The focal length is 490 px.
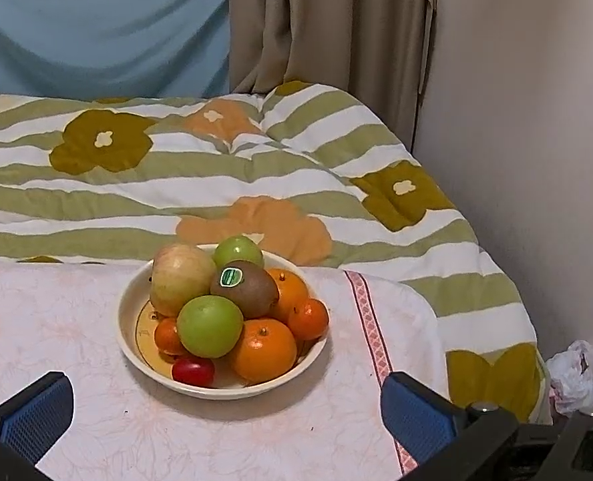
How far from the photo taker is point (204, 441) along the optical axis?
372 mm

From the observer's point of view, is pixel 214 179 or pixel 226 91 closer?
pixel 214 179

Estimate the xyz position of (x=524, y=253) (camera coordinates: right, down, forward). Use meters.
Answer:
(0.557, 0.027, 1.123)

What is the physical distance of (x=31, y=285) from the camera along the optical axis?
0.490 metres

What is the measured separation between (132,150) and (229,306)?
2.497ft

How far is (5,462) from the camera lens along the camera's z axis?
0.208 ft

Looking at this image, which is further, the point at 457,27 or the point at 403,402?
the point at 457,27

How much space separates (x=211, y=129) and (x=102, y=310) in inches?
33.12

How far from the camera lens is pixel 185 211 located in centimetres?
95.6

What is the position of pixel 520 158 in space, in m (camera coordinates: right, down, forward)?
(0.550, -0.200, 1.119)

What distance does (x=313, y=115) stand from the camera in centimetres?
128.4

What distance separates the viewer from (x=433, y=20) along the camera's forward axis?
1.440 meters

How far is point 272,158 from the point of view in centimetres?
108.1

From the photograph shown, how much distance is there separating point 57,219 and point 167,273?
1.904 feet

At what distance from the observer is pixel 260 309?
41.8 cm

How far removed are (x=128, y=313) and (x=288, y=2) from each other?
3.631 ft

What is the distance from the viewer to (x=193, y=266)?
44.5cm

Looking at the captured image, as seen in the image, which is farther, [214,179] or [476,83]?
[476,83]

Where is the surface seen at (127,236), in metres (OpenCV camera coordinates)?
(-0.302, -0.009, 0.860)

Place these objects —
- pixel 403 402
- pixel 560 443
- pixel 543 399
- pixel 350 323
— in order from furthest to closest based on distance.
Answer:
pixel 543 399 > pixel 350 323 > pixel 403 402 > pixel 560 443

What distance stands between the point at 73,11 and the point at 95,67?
8.46 inches

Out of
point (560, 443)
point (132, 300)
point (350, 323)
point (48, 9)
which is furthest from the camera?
point (48, 9)

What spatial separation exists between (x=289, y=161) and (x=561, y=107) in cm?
62.1
